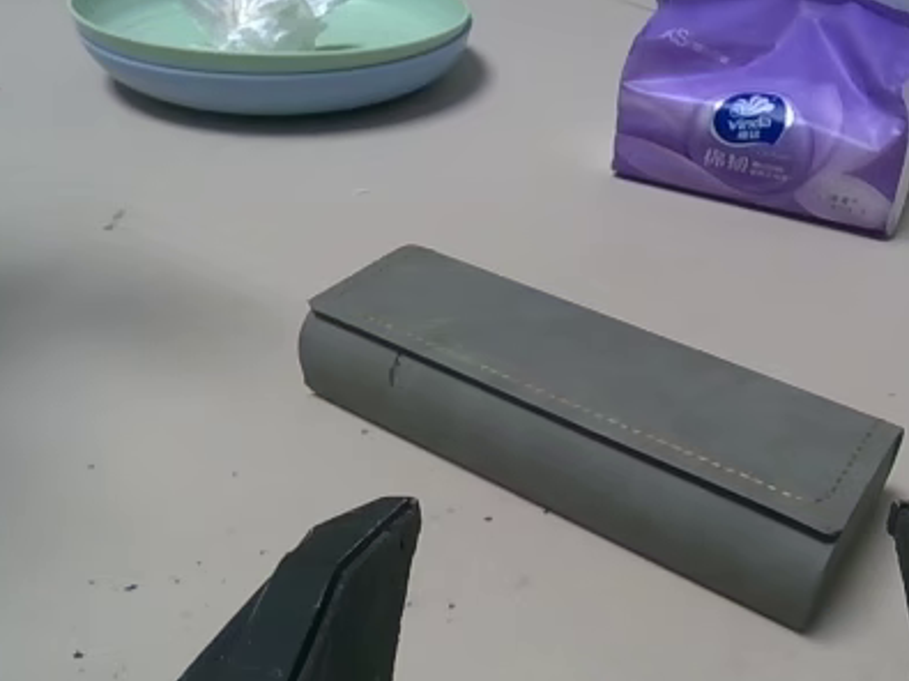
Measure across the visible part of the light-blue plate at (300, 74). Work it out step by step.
Real size ≈ 14.7 cm
Endpoints: (117, 79), (448, 71)
Size in the image = √((448 − 117)² + (79 − 71)²) = 331 px
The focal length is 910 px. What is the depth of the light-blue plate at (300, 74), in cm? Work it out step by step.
Depth = focal length × real size / size in the image = 910 × 14.7 / 331 = 40.4 cm
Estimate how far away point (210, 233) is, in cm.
31.9
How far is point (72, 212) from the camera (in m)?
0.32
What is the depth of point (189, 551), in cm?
20.2
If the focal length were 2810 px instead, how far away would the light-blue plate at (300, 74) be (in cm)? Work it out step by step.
Depth = focal length × real size / size in the image = 2810 × 14.7 / 331 = 124.8 cm
